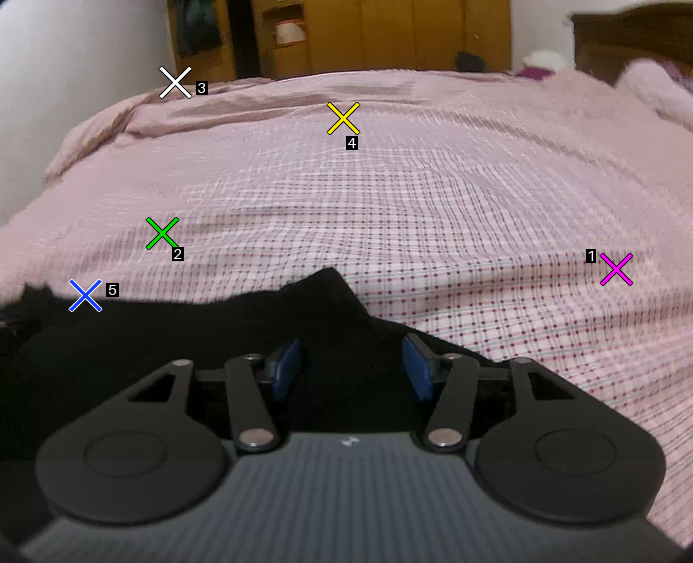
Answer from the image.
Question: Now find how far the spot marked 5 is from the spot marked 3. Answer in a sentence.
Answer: The distance separating the spot marked 3 and the spot marked 5 is roughly 364.5 cm.

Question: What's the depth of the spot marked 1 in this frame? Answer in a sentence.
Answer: Looking through the camera, the spot marked 1 is about 15.7 cm away.

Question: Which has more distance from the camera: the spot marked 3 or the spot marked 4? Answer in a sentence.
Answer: Given the spot marked 4 and the spot marked 3, the farther one from the lens is the spot marked 3.

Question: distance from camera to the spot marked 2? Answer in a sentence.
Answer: The distance from the camera to the spot marked 2 comes out to 25.0 cm.

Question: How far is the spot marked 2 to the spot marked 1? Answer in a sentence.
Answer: The spot marked 1 lies at a distance from the spot marked 2 of about 35.4 cm.

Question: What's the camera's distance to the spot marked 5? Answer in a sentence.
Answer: From the lens, the spot marked 5 is about 19.7 cm away.

